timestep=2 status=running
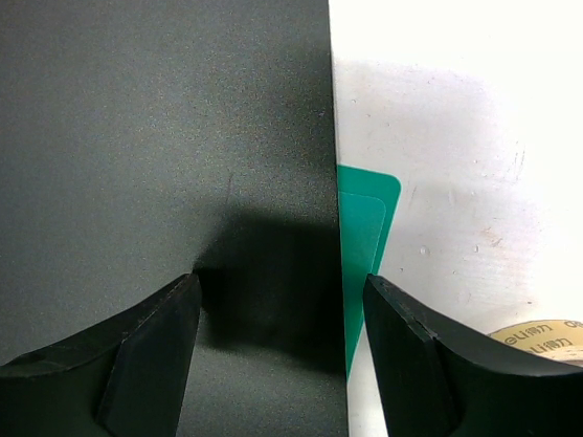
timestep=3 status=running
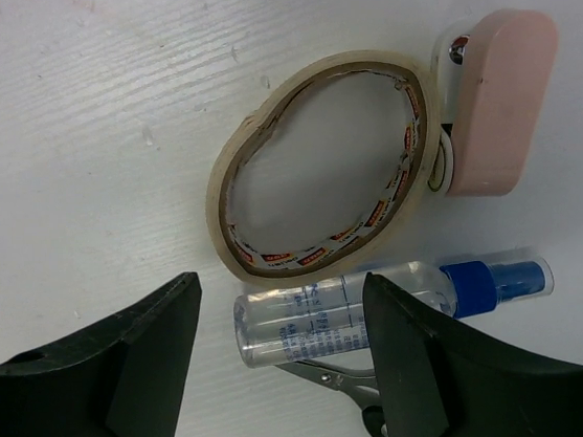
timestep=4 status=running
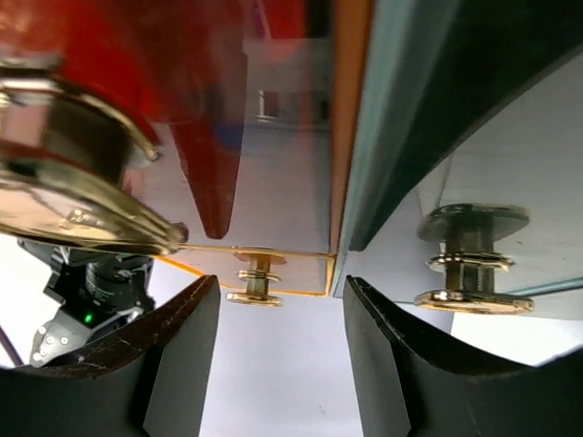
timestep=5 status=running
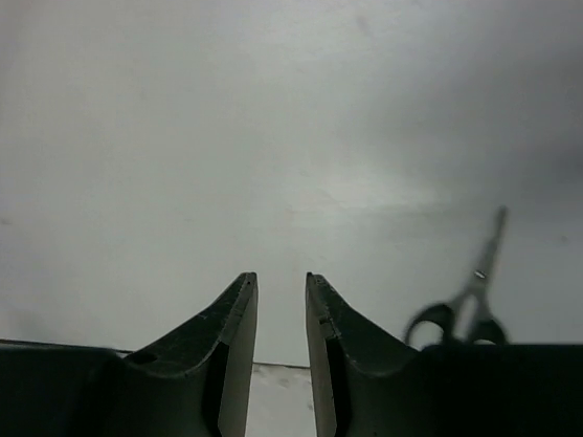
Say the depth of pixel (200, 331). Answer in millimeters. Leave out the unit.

90

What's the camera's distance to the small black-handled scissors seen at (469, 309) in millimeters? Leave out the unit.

239

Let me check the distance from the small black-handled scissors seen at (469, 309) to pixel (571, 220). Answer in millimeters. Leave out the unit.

71

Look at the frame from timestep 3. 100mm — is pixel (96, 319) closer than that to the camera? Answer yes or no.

No.

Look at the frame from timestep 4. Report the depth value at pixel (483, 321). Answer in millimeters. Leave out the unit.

439

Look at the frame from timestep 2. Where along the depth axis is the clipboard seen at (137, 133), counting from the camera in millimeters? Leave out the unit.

139

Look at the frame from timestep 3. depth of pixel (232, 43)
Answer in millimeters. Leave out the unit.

158

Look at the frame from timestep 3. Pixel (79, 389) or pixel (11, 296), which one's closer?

pixel (79, 389)

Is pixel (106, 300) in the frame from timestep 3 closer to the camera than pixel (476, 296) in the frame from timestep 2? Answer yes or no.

No.

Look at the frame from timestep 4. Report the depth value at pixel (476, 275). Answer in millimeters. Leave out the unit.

126

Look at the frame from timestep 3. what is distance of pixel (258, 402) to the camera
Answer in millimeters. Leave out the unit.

209

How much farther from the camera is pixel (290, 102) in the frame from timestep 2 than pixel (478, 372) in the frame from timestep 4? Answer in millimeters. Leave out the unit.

73

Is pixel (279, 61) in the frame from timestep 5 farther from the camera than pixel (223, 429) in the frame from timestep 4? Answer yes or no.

No.

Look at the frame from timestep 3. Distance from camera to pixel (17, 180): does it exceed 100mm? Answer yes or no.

Yes.

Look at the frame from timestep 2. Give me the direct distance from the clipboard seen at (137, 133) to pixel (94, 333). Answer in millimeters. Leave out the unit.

74

